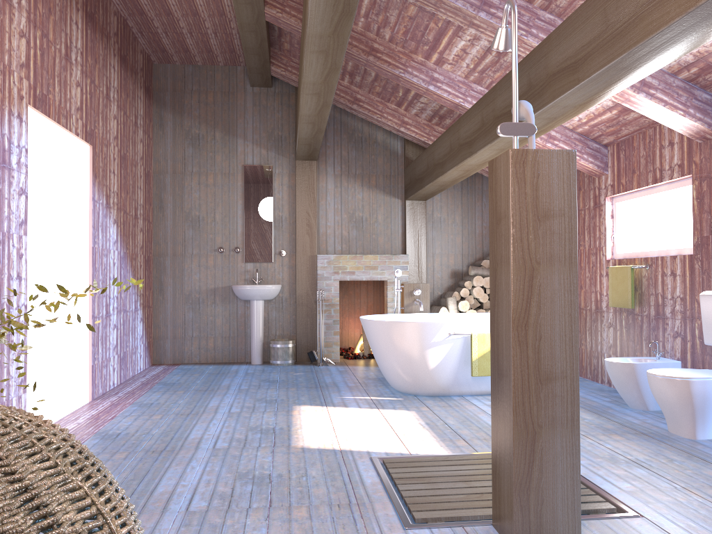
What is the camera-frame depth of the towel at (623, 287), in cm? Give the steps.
Opposite edges: (621, 265), (622, 308)
Physical span across the view: about 36.4 cm
Apparent span = sqrt((622 - 621)^2 + (308 - 265)^2) = 43 px
Focal length: about 620 px
Depth = focal length * physical span / apparent span = 620 * 36.4 / 43 = 524.8 cm
